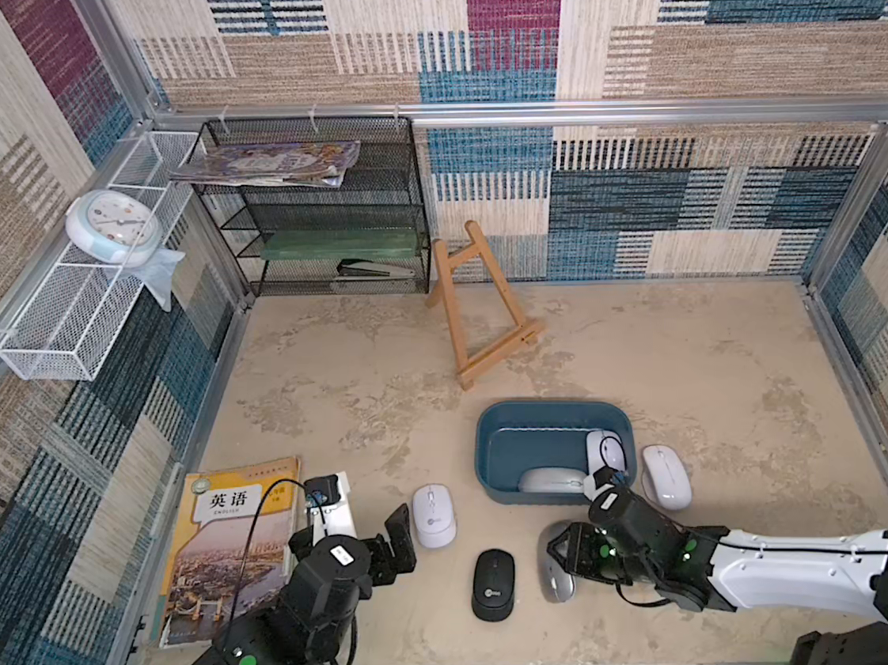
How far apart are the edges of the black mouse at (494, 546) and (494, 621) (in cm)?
10.2
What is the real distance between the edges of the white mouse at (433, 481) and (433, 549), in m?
0.100
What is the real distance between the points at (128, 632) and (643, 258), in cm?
107.8
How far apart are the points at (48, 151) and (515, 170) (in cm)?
67.1
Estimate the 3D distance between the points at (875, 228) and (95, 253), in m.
1.212
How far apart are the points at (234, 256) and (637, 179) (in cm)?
71.7
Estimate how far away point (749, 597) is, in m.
0.600
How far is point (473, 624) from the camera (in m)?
0.825
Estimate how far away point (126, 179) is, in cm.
85.5
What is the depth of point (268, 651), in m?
0.546
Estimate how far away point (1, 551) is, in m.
0.674
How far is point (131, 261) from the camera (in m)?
0.744
